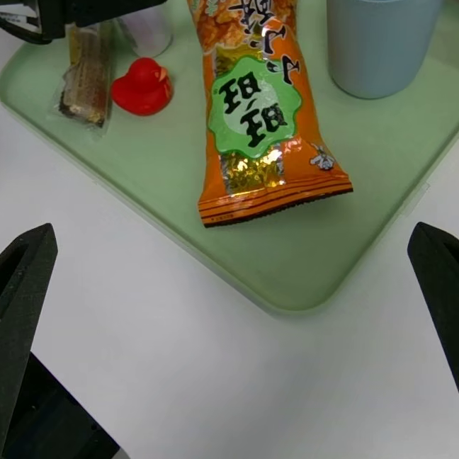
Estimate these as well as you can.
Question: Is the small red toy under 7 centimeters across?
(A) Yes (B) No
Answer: (A) Yes

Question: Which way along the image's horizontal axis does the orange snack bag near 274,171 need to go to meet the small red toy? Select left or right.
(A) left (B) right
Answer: (A) left

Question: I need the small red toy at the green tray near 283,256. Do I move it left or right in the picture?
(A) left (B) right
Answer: (B) right

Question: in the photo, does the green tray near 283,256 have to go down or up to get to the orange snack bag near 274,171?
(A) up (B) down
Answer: (A) up

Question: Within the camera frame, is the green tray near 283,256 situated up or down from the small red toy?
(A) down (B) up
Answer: (A) down

